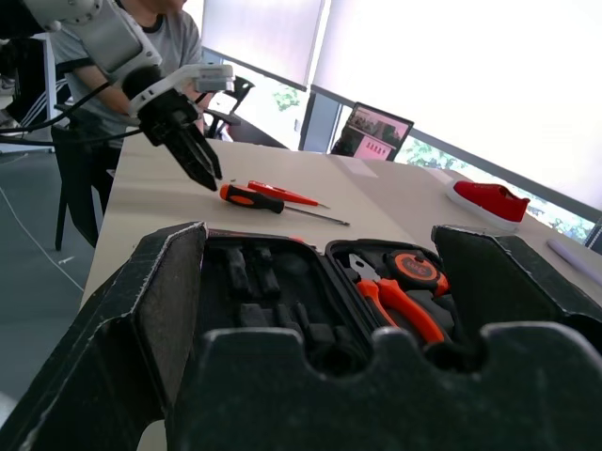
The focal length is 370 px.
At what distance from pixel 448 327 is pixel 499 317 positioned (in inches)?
9.96

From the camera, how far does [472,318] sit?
0.084 meters

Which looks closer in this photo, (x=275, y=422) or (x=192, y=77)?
(x=275, y=422)

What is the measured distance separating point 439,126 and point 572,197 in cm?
38.9

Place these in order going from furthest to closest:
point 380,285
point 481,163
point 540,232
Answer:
point 481,163, point 540,232, point 380,285

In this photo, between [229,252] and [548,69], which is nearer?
[229,252]

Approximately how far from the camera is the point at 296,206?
0.523 m

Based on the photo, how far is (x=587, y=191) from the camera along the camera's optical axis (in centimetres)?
77.4

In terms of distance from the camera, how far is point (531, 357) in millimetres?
47

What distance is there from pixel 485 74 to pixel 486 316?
1056 mm

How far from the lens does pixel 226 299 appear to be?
0.299 metres

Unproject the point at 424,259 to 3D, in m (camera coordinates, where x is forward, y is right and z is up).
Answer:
(0.393, 0.137, -0.038)

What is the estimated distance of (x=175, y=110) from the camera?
37.8cm

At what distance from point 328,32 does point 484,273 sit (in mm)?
1718

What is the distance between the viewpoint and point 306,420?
40 millimetres

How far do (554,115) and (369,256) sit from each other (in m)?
0.717

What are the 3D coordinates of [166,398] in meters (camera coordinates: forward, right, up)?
(0.065, -0.023, -0.031)

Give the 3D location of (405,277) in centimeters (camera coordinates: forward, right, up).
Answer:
(35.5, 10.5, -5.1)

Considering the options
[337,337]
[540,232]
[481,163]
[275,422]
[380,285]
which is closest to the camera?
[275,422]

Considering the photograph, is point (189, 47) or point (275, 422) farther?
point (189, 47)

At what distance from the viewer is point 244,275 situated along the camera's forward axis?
1.024 feet

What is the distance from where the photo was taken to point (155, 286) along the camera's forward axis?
0.211ft

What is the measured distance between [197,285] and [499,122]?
1013 mm
